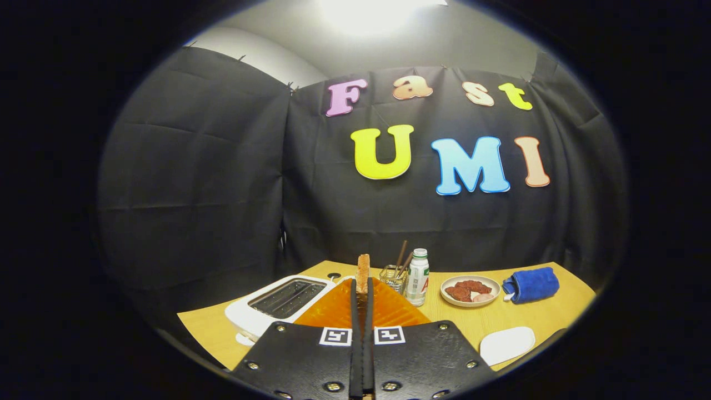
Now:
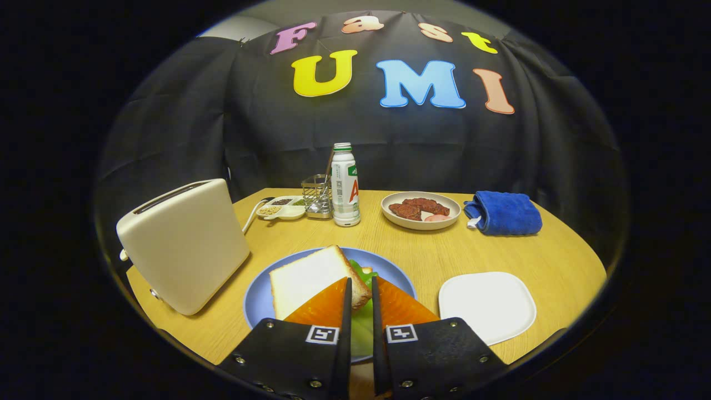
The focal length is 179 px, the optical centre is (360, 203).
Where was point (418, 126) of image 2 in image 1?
[469, 213]
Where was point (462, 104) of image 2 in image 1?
[507, 187]
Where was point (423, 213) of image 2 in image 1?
[472, 293]
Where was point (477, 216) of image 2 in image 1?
[512, 292]
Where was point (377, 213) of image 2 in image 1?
[436, 294]
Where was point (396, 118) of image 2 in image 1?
[450, 205]
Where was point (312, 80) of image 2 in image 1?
[373, 160]
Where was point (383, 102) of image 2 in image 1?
[439, 190]
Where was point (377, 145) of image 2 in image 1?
[432, 232]
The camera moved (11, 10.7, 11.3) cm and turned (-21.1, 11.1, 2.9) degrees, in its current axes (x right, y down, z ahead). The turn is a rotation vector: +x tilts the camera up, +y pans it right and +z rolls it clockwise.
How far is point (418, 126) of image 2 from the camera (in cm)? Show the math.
Match in image 1: (469, 213)
Lens distortion: too large to triangulate
Estimated depth: about 61.7 cm
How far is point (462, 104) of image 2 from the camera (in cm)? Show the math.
Match in image 1: (507, 187)
Lens distortion: too large to triangulate
Estimated depth: about 53.4 cm
